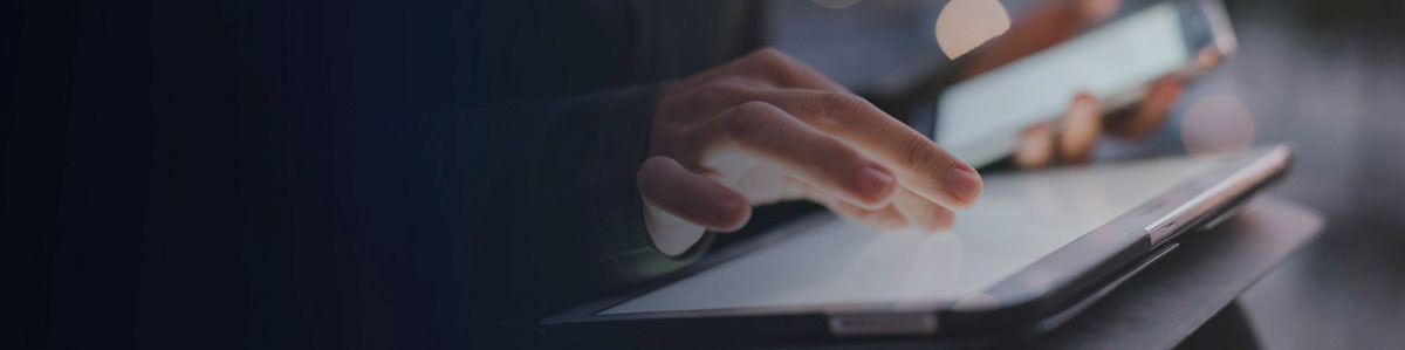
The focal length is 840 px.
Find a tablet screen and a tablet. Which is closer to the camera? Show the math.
Tablet screen: pixel (919, 254), depth ≈ 28.1 cm
Tablet: pixel (951, 268), depth ≈ 24.8 cm
Compare the depths: 24.8 < 28.1
Closer to the camera: tablet
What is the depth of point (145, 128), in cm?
24.3
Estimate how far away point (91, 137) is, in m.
0.24
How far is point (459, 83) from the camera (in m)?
0.30
